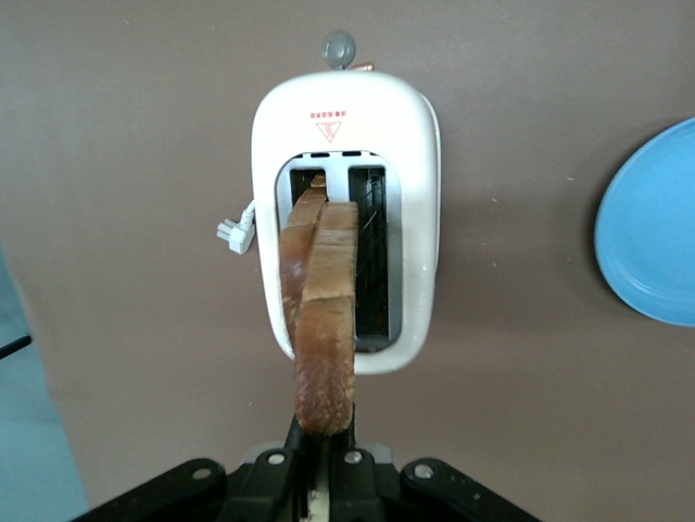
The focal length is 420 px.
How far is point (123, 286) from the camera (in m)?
0.549
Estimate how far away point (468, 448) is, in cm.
52.4
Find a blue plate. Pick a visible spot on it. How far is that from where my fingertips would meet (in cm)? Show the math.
Where the fingertips would meet: pixel (324, 424), depth: about 16.4 cm
Blue plate: pixel (645, 222), depth: about 39.8 cm
Ahead = object depth - fingertip depth = 39.8 - 16.4 = 23.4 cm
Right of the fingertips: about 29.2 cm
Down from the fingertips: about -10.3 cm
Distance = sqrt(ahead^2 + right^2 + down^2) = sqrt(23.4^2 + 29.2^2 + (-10.3)^2) = 38.8 cm
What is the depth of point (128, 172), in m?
0.494
